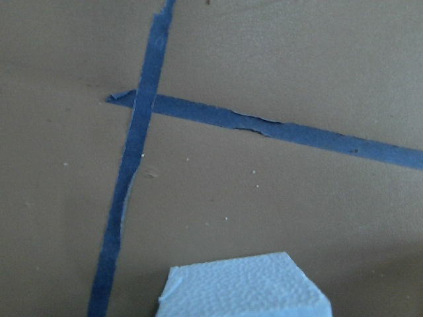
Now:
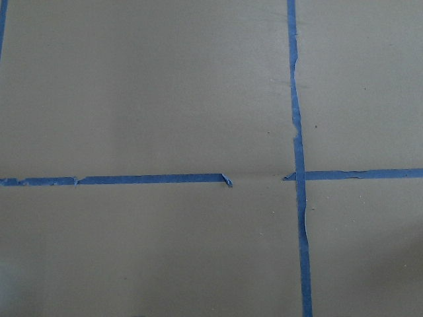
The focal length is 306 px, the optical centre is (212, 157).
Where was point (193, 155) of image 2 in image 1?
out of view
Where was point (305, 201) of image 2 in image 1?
[142, 156]
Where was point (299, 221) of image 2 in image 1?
[117, 195]
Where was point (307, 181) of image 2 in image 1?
[157, 116]
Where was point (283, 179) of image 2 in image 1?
[108, 99]
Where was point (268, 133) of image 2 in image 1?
out of view
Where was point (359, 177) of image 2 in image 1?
[265, 133]
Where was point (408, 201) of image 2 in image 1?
[343, 203]
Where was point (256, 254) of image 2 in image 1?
[12, 242]
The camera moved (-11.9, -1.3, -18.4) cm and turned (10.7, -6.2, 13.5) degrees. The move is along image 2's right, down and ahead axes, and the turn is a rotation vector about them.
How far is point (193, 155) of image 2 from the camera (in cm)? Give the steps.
In image 1: out of view, so can't triangulate
Estimated depth ~ 36.6 cm
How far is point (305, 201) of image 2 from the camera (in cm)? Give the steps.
In image 1: (142, 156)
Lens distortion: small
Corrected for the turn = (142, 156) rotated by (-10.7, 6.2, -13.5) degrees = (183, 225)
Shift in x = 183 - 305 = -122 px
Pixels from centre = 183 - 212 = -29 px
Depth = (focal length * move right - pixels from centre * move ahead) / shift = (306 * (-11.9) - (-29) * (-18.4)) / (-122) = (-3641.4 - 533.6) / (-122) = -4175 / (-122) = 34.2 cm
